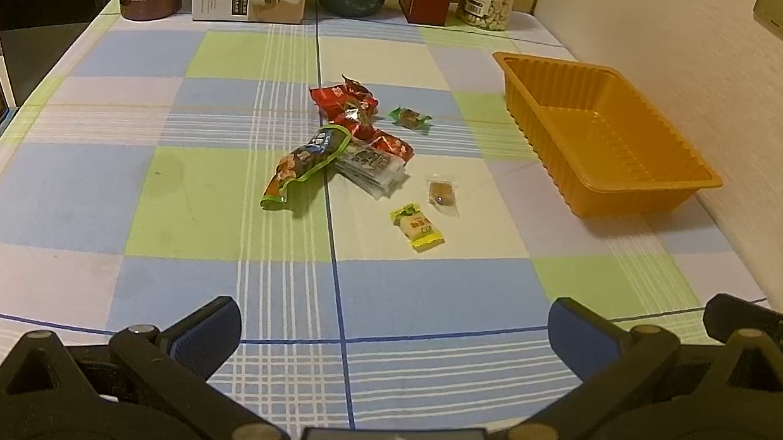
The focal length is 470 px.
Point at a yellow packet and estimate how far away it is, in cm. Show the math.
Pixel: (409, 218)
Opposite edges: (401, 208), (431, 247)
Size in pixels = √((431 − 401)² + (247 − 208)²) = 49 px
True size ≈ 4.5 cm
Depth = focal length × true size ÷ size in pixels = 470 × 4.5 ÷ 49 = 43.2 cm
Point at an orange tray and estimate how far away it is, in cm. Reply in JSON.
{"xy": [606, 147], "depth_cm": 58.3}
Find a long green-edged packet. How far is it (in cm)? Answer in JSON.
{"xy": [300, 164], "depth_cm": 41.9}
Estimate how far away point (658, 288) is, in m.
0.40
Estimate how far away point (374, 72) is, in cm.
63.1
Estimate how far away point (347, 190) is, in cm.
44.3
